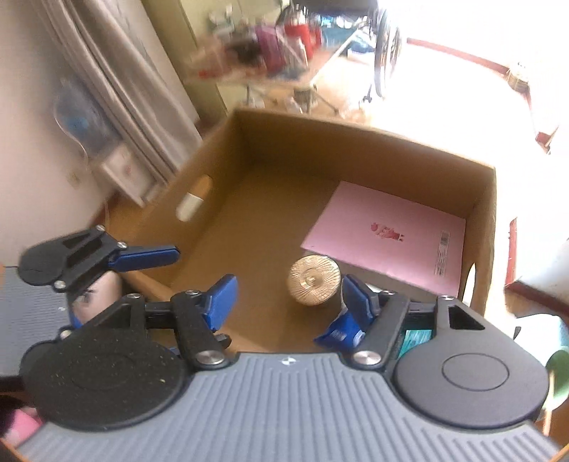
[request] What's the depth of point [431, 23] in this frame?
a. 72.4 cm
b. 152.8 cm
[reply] b.
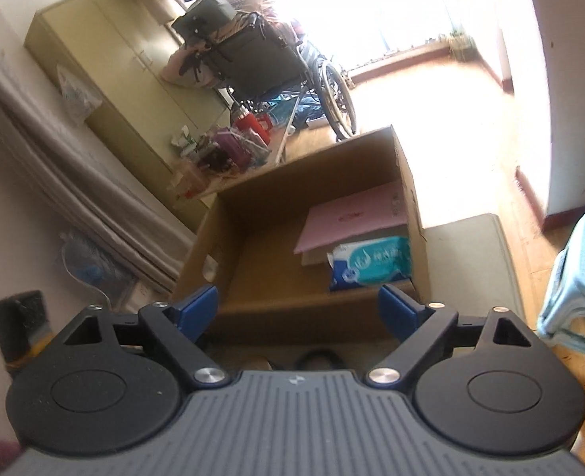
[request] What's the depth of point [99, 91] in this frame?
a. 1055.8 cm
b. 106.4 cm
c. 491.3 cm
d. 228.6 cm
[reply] b.
